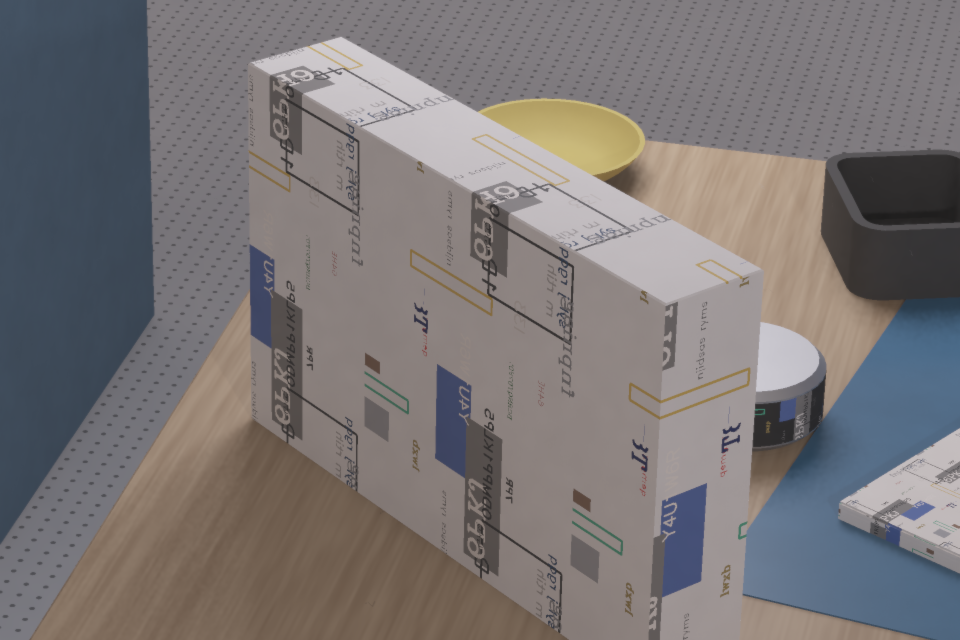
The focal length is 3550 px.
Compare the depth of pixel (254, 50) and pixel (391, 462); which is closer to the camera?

pixel (391, 462)

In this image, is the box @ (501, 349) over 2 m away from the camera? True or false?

False.

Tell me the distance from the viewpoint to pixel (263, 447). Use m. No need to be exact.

1.8

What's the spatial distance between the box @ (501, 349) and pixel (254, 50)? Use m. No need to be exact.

3.0

